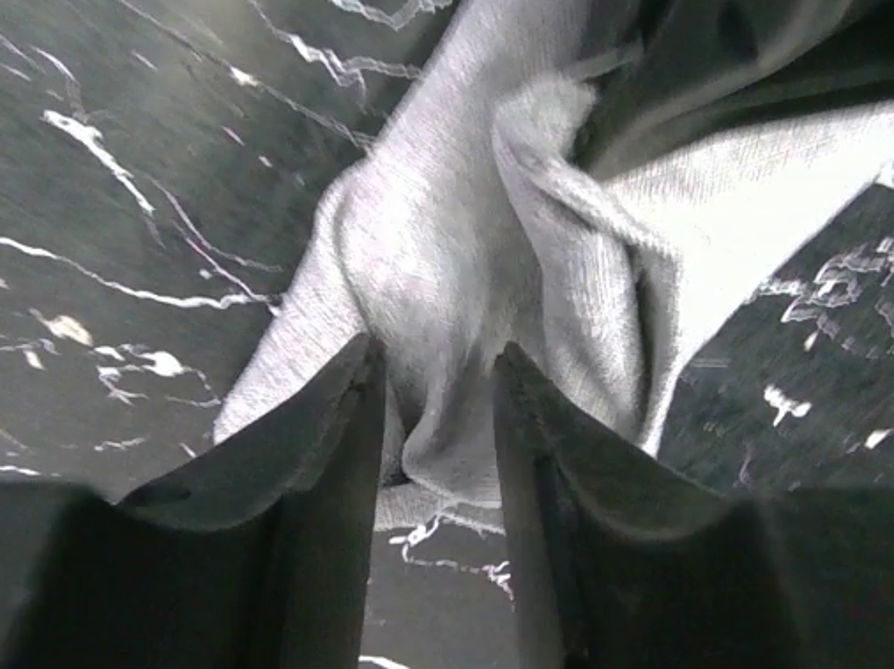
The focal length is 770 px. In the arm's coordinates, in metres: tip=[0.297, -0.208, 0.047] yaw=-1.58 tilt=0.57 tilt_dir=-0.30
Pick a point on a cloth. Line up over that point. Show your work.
Cloth: pixel (479, 251)
Spot straight below the gripper: (423, 320)
Offset right in the picture ≈ 0.011 m
Offset up in the picture ≈ 0.016 m
Picture right, in the arm's axes = (cos(yaw), sin(yaw)) = (cos(-1.58), sin(-1.58)) = (-0.009, -1.000)
Picture up, in the arm's axes = (-sin(yaw), cos(yaw)) = (1.000, -0.009)
Move = offset right × picture right + offset up × picture up = 0.011 × (-0.009, -1.000) + 0.016 × (1.000, -0.009) = (0.016, -0.011) m
Target = tip + move = (0.297, -0.208) + (0.016, -0.011) = (0.313, -0.219) m
Length of the move = √(0.016² + (-0.011)²) = 0.019 m
Lined up before moving (within 0.02 m)? 0.019 < 0.02, so yes
